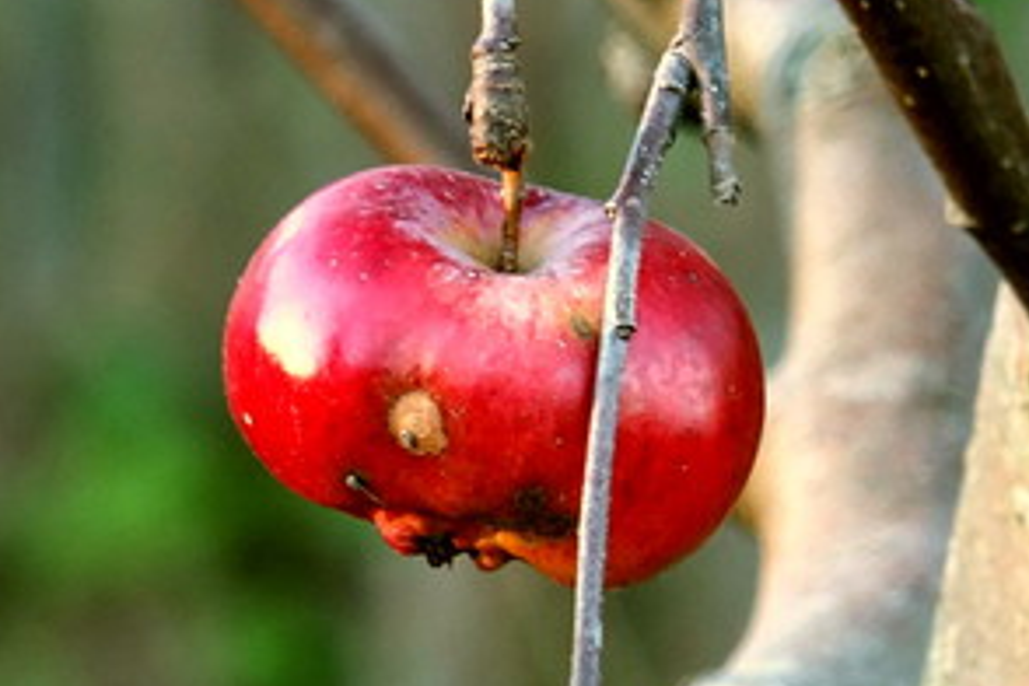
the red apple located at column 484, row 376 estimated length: 6 cm
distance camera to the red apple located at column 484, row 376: 51 cm
